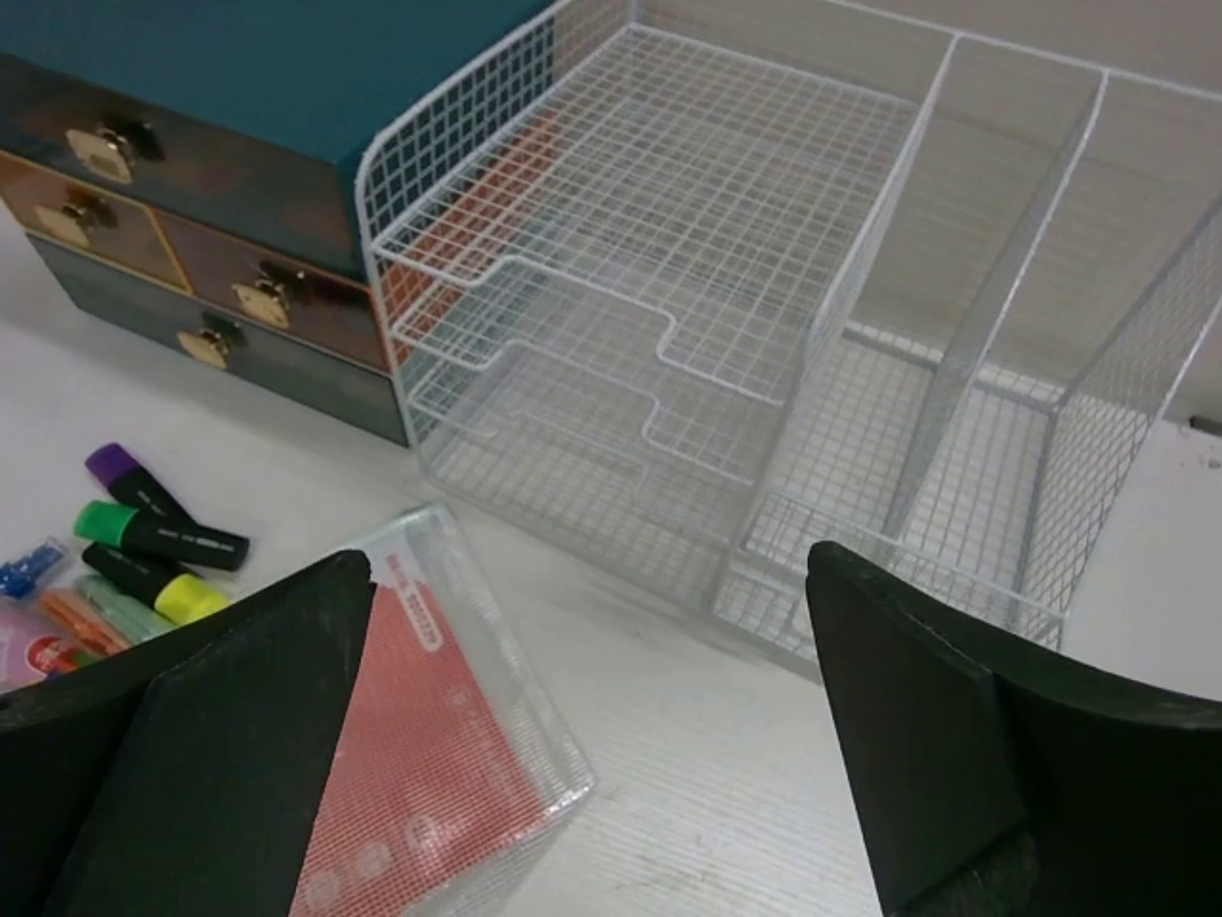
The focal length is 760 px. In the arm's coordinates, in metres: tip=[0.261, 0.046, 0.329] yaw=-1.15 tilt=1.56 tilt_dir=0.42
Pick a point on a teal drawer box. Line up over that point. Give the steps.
Teal drawer box: pixel (226, 113)
Going straight down, the gripper lands at: (573, 882)
Error right in the image ≈ -0.188 m
Error up in the image ≈ 0.303 m
Image right, in the arm's axes = (cos(yaw), sin(yaw)) = (cos(-1.15), sin(-1.15)) = (0.408, -0.913)
Image up, in the arm's axes = (-sin(yaw), cos(yaw)) = (0.913, 0.408)
Move = error right × image right + error up × image up = -0.188 × (0.408, -0.913) + 0.303 × (0.913, 0.408) = (0.200, 0.295) m
Goal = tip + move = (0.261, 0.046) + (0.200, 0.295) = (0.461, 0.341) m
Length of the move = √(0.200² + 0.295²) = 0.356 m
Lined up before moving (within 0.02 m)? 0.356 ≥ 0.02, so no
